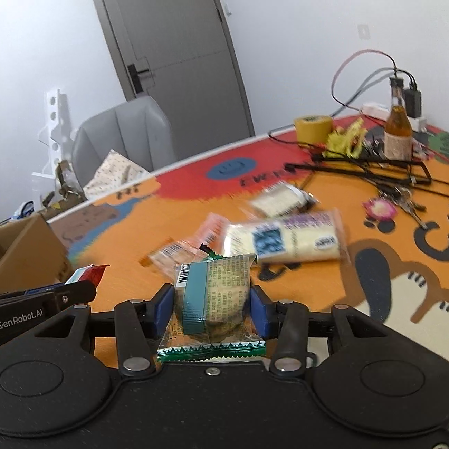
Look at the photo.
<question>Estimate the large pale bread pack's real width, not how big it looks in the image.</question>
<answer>1.8 in</answer>
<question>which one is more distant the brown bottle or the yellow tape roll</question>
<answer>the yellow tape roll</answer>
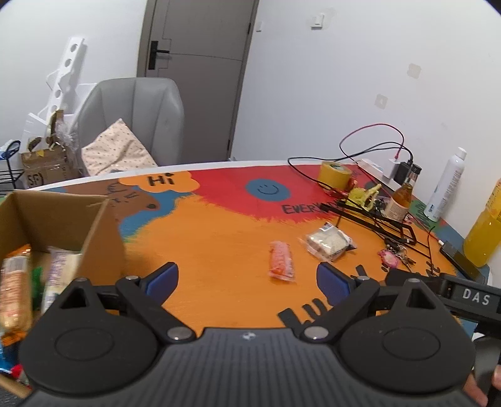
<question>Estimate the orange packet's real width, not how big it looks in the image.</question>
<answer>1.2 in</answer>
